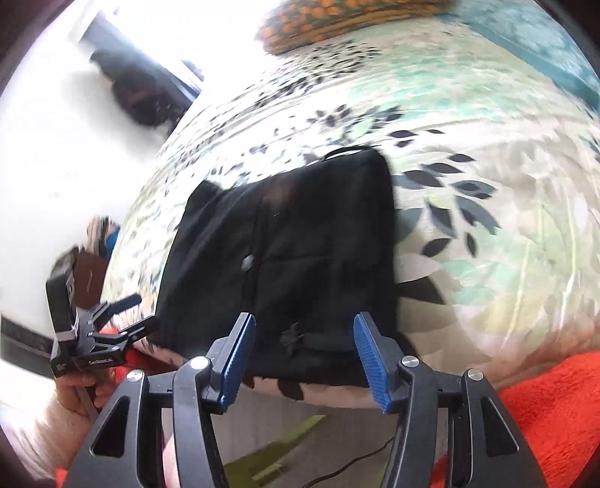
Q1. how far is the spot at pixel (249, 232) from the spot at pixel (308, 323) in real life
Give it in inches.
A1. Estimated: 4.0 inches.

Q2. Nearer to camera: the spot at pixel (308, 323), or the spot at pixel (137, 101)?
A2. The spot at pixel (308, 323) sits closer.

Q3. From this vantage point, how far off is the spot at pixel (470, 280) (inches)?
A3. The camera is 6.0 inches from the spot at pixel (470, 280).

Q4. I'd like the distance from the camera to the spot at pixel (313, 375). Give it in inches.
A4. 5.7 inches, roughly.

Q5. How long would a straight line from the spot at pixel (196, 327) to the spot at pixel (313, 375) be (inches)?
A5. approx 5.3 inches

